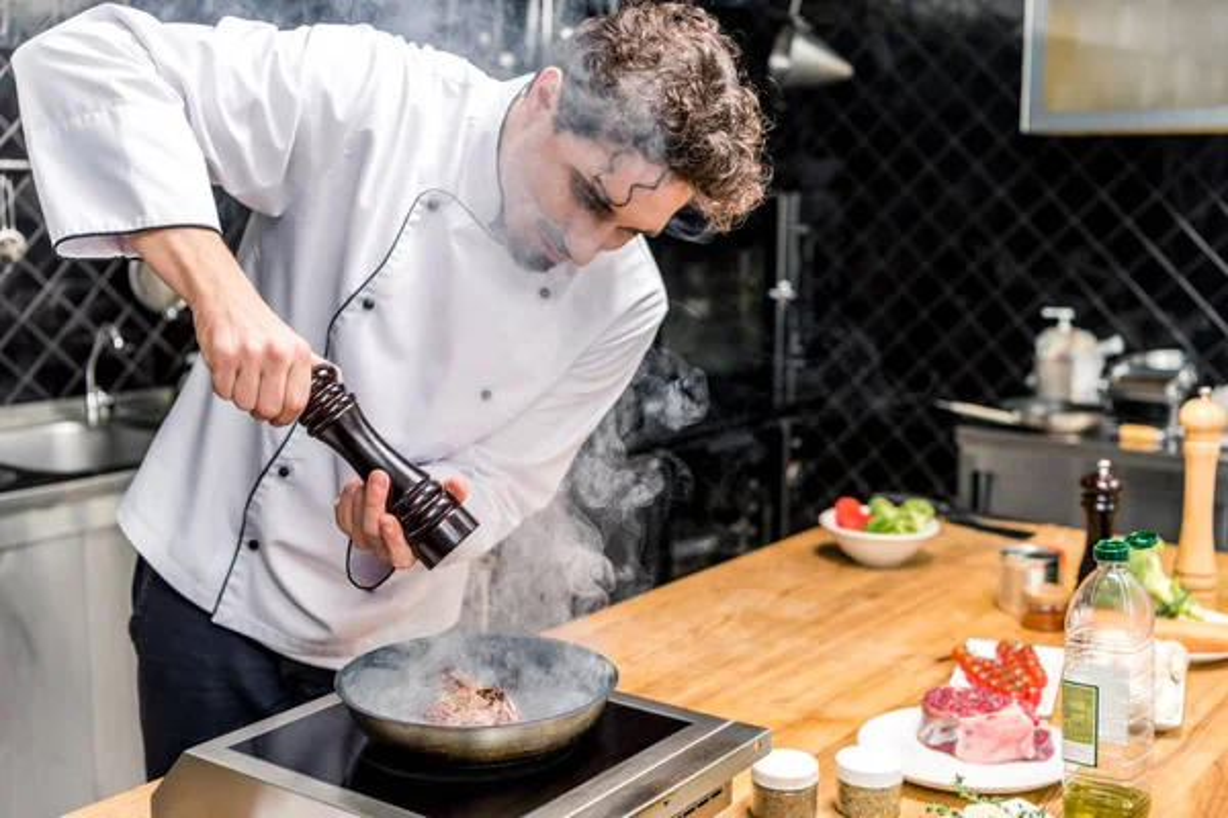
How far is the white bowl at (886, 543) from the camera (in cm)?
251.0
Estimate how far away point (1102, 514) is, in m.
2.197
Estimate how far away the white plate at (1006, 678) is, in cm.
195.6
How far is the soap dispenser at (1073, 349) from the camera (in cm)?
435.5
